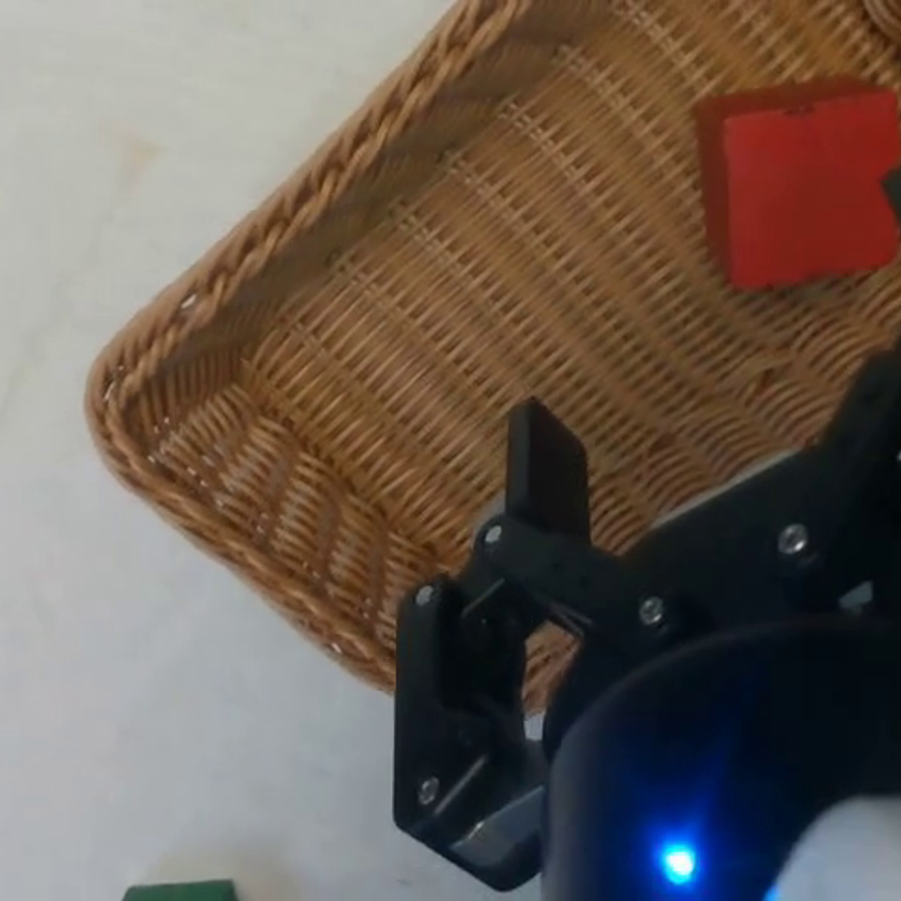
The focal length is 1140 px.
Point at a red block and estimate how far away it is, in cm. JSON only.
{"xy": [798, 181], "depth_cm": 32.7}
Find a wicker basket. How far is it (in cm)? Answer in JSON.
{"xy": [214, 318], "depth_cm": 35.4}
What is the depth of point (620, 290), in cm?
39.6
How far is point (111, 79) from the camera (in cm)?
38.0
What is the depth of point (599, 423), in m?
0.416
